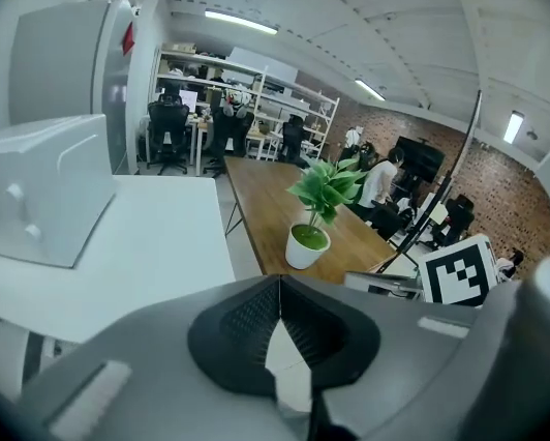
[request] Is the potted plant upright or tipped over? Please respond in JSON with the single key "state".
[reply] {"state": "upright"}
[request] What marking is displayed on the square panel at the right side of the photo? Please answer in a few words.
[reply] A black-and-white blocky fiducial marker
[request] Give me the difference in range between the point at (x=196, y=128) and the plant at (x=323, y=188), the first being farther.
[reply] 1.78 m
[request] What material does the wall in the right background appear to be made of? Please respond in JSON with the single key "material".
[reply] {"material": "brick"}
